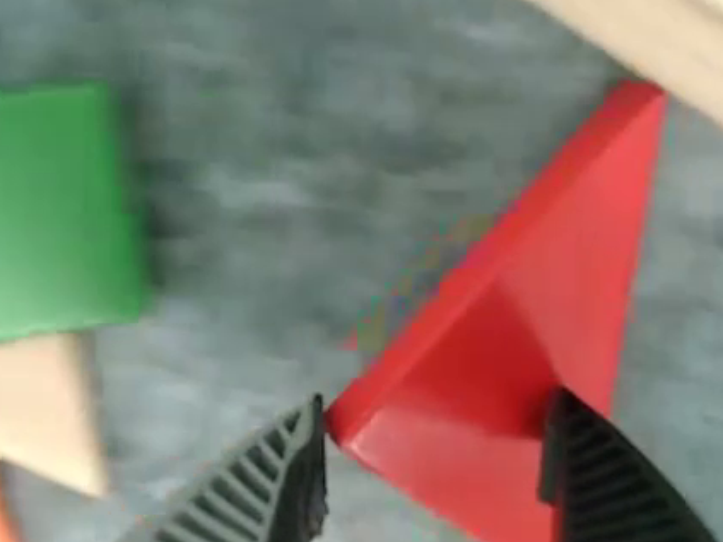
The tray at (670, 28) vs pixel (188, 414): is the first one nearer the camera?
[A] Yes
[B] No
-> [A]
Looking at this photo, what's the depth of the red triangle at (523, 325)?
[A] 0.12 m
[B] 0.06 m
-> [A]
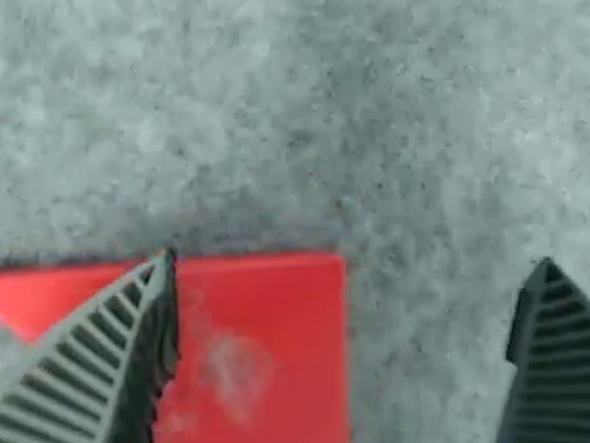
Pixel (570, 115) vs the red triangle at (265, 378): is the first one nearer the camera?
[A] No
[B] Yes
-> [A]
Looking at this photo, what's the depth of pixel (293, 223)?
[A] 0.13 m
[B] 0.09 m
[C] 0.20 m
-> [A]
